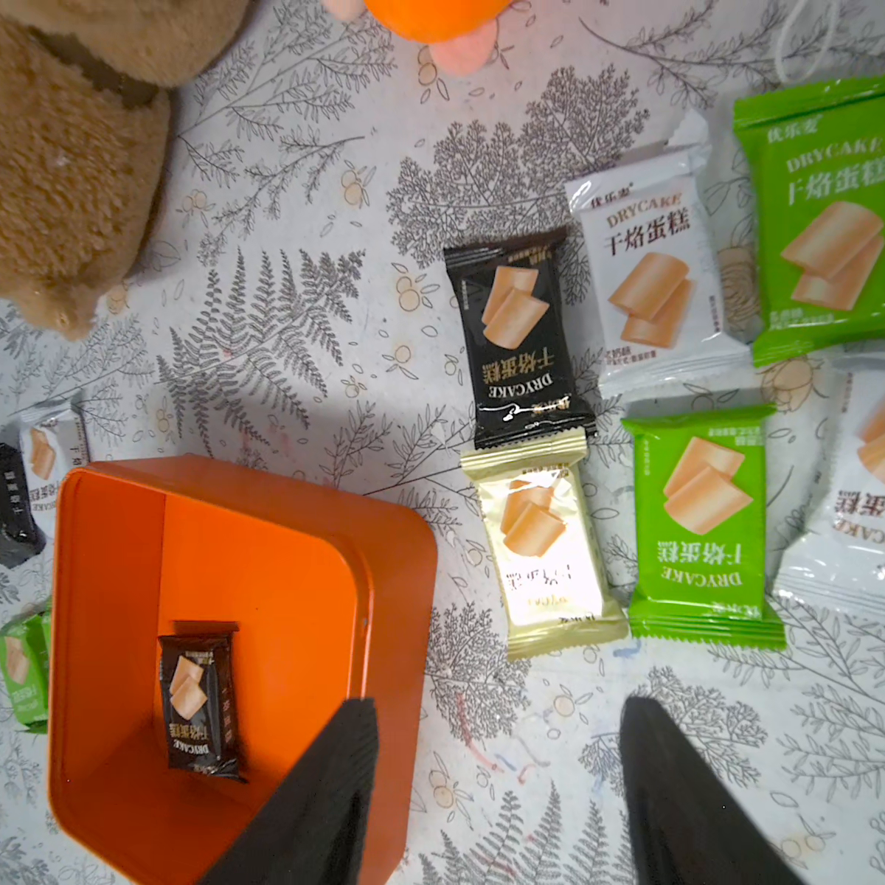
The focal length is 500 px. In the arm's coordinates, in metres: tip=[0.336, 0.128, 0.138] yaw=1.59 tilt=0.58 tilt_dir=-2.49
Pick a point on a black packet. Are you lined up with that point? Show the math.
Black packet: pixel (522, 379)
Where the gripper would land: (599, 580)
Offset right in the picture ≈ -0.031 m
Offset up in the picture ≈ 0.074 m
Picture right, in the arm's axes = (cos(yaw), sin(yaw)) = (cos(1.59), sin(1.59)) = (-0.019, 1.000)
Picture up, in the arm's axes = (-sin(yaw), cos(yaw)) = (-1.000, -0.019)
Move = offset right × picture right + offset up × picture up = -0.031 × (-0.019, 1.000) + 0.074 × (-1.000, -0.019) = (-0.073, -0.032) m
Target = tip + move = (0.336, 0.128) + (-0.073, -0.032) = (0.263, 0.096) m
Distance to move = √((-0.073)² + (-0.032)²) = 0.080 m
Lined up (within 0.02 m)? 0.080 ≥ 0.02, so no
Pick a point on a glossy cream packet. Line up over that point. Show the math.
Glossy cream packet: pixel (561, 610)
Where the gripper would land: (599, 580)
Offset right in the picture ≈ -0.015 m
Offset up in the picture ≈ -0.014 m
Picture right, in the arm's axes = (cos(yaw), sin(yaw)) = (cos(1.59), sin(1.59)) = (-0.019, 1.000)
Picture up, in the arm's axes = (-sin(yaw), cos(yaw)) = (-1.000, -0.019)
Move = offset right × picture right + offset up × picture up = -0.015 × (-0.019, 1.000) + (-0.014) × (-1.000, -0.019) = (0.014, -0.015) m
Target = tip + move = (0.336, 0.128) + (0.014, -0.015) = (0.350, 0.113) m
Distance to move = √(0.014² + (-0.015)²) = 0.021 m
Already lined up (within 0.02 m)? 0.021 ≥ 0.02, so no
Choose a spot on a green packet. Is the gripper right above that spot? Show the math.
Green packet: pixel (827, 139)
Where the gripper would land: (599, 580)
Offset right in the picture ≈ 0.074 m
Offset up in the picture ≈ 0.144 m
Picture right, in the arm's axes = (cos(yaw), sin(yaw)) = (cos(1.59), sin(1.59)) = (-0.019, 1.000)
Picture up, in the arm's axes = (-sin(yaw), cos(yaw)) = (-1.000, -0.019)
Move = offset right × picture right + offset up × picture up = 0.074 × (-0.019, 1.000) + 0.144 × (-1.000, -0.019) = (-0.145, 0.071) m
Target = tip + move = (0.336, 0.128) + (-0.145, 0.071) = (0.191, 0.199) m
Distance to move = √((-0.145)² + 0.071²) = 0.161 m
Lined up (within 0.02 m)? 0.161 ≥ 0.02, so no
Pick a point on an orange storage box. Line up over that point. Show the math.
Orange storage box: pixel (188, 539)
Where the gripper would land: (599, 580)
Offset right in the picture ≈ -0.243 m
Offset up in the picture ≈ -0.005 m (measured in the arm's xy plane; from this camera angle, the point appears above the landing spot)
Picture right, in the arm's axes = (cos(yaw), sin(yaw)) = (cos(1.59), sin(1.59)) = (-0.019, 1.000)
Picture up, in the arm's axes = (-sin(yaw), cos(yaw)) = (-1.000, -0.019)
Move = offset right × picture right + offset up × picture up = -0.243 × (-0.019, 1.000) + (-0.005) × (-1.000, -0.019) = (0.010, -0.243) m
Target = tip + move = (0.336, 0.128) + (0.010, -0.243) = (0.346, -0.115) m
Distance to move = √(0.010² + (-0.243)²) = 0.243 m
Already lined up (within 0.02 m)? 0.243 ≥ 0.02, so no
